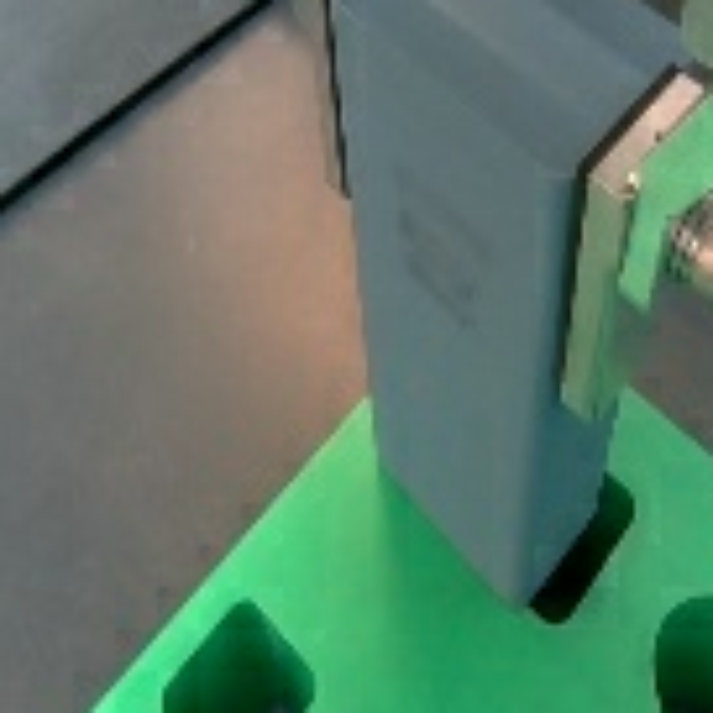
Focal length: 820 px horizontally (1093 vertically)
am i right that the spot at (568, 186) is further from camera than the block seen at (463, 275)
no
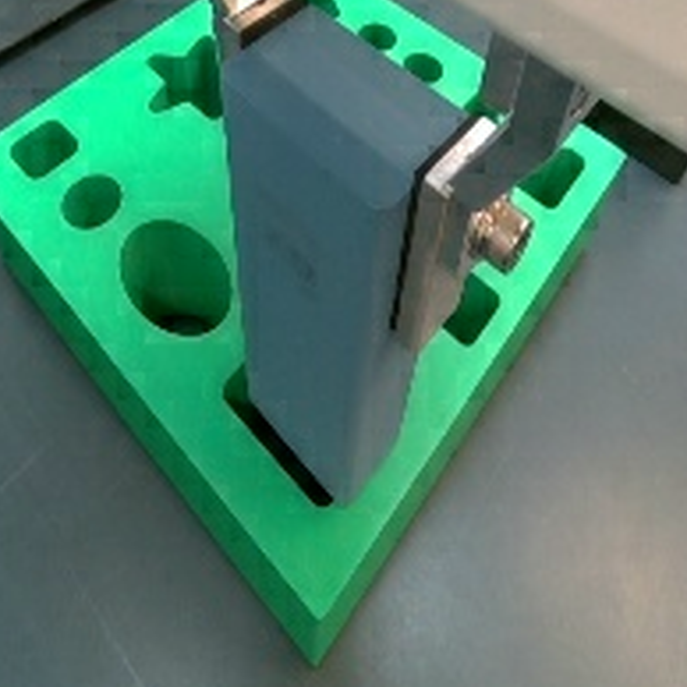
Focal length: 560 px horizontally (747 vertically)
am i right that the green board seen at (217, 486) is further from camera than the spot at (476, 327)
no
